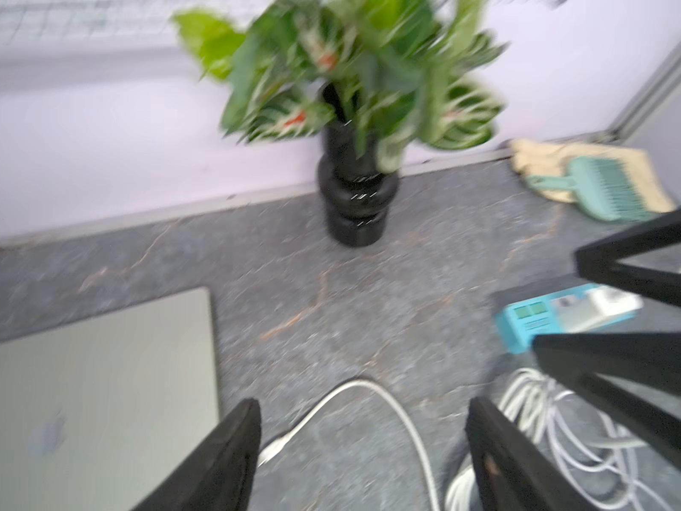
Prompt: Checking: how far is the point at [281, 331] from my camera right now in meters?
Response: I'd say 0.353 meters.

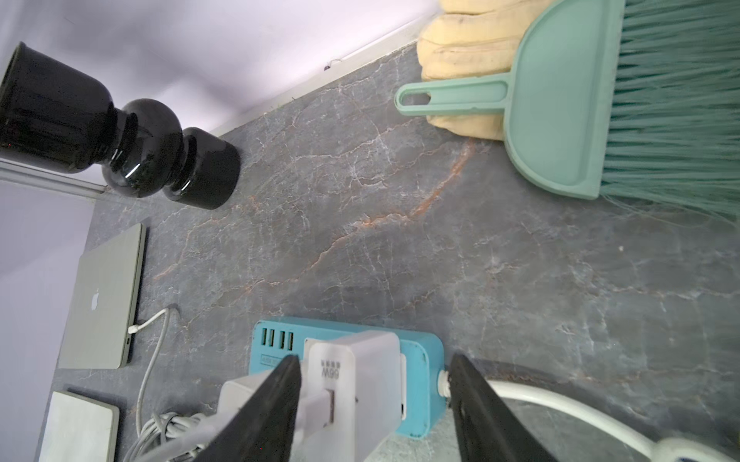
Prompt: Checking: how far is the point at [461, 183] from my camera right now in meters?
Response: I'd say 0.189 meters.

